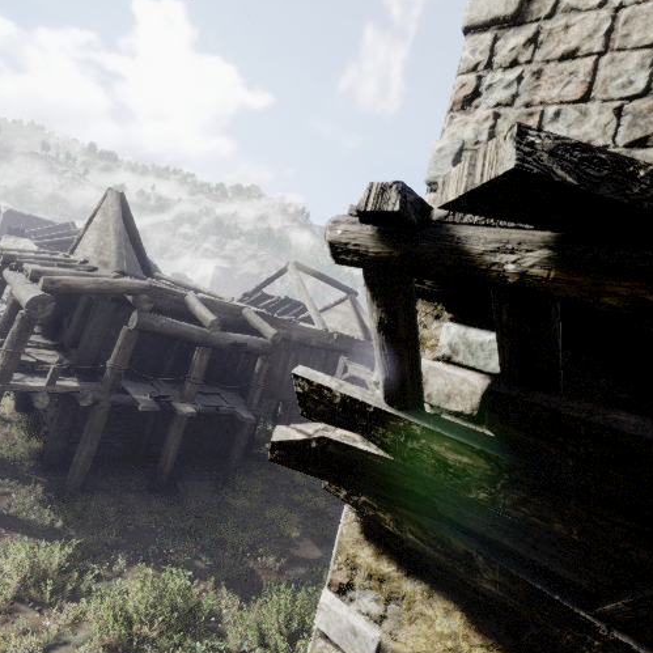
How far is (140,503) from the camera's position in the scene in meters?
11.9

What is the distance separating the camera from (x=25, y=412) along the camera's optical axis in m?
15.8

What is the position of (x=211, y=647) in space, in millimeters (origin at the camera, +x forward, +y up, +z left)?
(7606, -5572, 2001)

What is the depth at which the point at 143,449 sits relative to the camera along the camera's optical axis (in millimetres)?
14276

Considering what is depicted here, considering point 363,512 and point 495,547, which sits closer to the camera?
point 495,547

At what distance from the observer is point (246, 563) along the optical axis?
10487 millimetres

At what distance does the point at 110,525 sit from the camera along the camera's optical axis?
34.6 feet

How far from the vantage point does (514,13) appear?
383 centimetres

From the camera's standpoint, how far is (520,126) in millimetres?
1106

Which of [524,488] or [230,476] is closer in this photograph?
[524,488]

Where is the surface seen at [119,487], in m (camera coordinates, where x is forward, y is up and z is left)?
(12.40, -4.61, 5.96)

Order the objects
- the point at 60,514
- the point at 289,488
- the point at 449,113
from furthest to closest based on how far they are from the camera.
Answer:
the point at 289,488, the point at 60,514, the point at 449,113

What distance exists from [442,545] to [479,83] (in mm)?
4184

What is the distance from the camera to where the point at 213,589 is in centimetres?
933

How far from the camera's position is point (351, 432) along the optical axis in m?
3.20

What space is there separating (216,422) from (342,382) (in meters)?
13.8

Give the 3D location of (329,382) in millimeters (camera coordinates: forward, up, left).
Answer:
(3211, -421, -23)

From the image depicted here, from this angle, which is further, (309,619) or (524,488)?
(309,619)

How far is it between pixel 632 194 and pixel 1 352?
12.2 metres

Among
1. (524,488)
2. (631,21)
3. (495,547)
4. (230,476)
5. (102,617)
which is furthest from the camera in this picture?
(230,476)

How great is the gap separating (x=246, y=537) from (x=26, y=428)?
328 inches

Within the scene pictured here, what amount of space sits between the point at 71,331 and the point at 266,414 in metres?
11.4

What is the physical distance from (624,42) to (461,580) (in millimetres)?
4596
